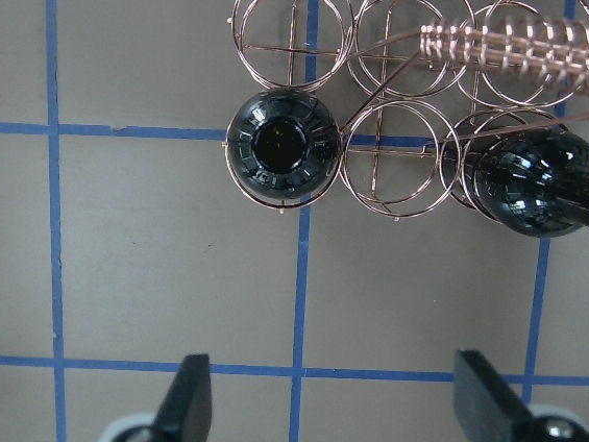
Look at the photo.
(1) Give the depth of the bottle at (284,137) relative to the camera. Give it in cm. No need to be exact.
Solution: Estimated at 21 cm.
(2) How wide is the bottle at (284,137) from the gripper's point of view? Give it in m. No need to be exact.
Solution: 0.07 m
